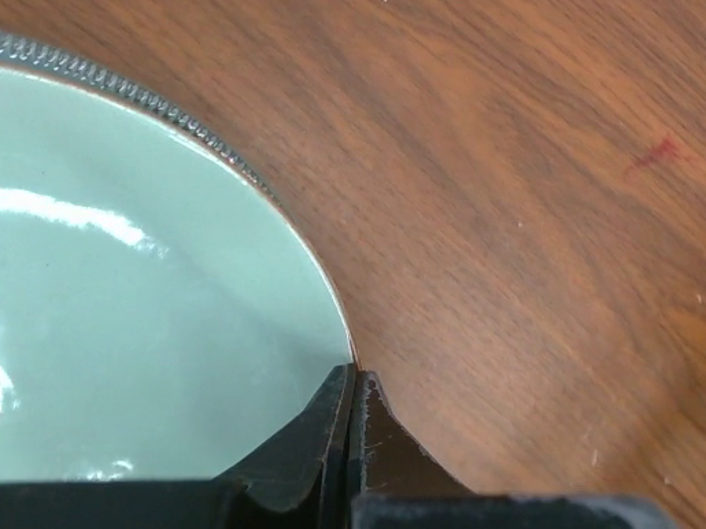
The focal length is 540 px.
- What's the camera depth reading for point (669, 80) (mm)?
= 210
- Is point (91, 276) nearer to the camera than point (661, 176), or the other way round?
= point (91, 276)
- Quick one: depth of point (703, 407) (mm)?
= 211
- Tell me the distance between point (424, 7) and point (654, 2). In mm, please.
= 95
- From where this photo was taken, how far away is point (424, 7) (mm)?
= 200
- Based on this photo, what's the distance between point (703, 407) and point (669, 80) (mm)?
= 136
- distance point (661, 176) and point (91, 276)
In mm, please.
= 209
